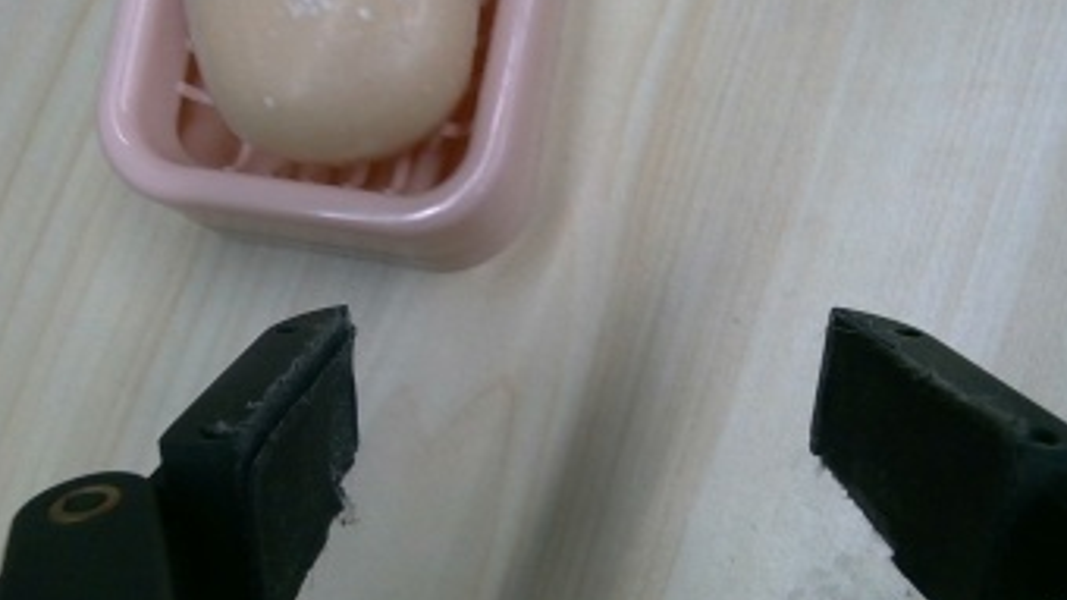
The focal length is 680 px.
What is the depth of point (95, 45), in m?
0.172
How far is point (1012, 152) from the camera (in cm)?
15.2
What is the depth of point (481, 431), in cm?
15.4
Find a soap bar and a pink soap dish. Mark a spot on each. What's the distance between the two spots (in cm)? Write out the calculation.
Soap bar: at (331, 14), depth ≈ 12.0 cm
Pink soap dish: at (428, 205), depth ≈ 12.8 cm
Difference across the image ≈ 3.7 cm
Depth difference = 12.8 − 12.0 = 0.8 cm
Total distance = √(difference across the image² + depth difference²) = √(3.7² + 0.8²) = 3.8 cm
